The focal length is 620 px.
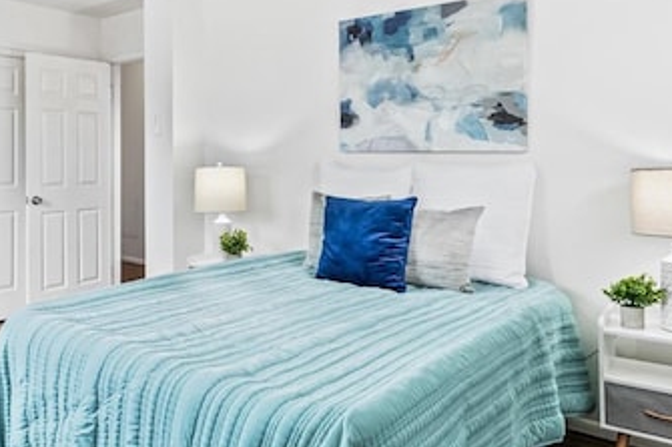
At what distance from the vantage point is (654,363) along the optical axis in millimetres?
2920

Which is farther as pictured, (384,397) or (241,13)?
(241,13)

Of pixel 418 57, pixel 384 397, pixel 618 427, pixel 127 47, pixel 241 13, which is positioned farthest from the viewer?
pixel 127 47

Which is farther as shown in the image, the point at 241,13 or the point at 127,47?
the point at 127,47

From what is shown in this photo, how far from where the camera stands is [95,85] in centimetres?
481

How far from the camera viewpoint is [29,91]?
428 cm

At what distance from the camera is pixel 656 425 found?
258cm

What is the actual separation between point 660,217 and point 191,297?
1792mm

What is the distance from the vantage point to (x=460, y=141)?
3.31 metres

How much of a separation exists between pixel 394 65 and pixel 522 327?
66.6 inches

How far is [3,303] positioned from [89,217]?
0.95 meters

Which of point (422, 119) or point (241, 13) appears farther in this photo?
point (241, 13)

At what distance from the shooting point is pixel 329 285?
110 inches

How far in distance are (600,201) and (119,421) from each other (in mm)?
2307

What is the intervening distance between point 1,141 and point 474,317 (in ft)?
12.1

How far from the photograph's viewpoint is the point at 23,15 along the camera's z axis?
169 inches

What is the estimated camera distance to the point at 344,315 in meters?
2.27

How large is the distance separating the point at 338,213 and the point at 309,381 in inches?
57.8

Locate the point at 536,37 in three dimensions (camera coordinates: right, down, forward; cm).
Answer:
(93, -90, 310)

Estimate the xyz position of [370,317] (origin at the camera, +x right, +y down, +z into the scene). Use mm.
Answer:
(100, 317, 2241)

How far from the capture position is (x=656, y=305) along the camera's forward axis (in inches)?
112

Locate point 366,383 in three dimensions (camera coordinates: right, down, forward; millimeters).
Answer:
(59, 380, 1580)

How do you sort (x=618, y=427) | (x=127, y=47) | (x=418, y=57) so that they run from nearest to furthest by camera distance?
(x=618, y=427) < (x=418, y=57) < (x=127, y=47)
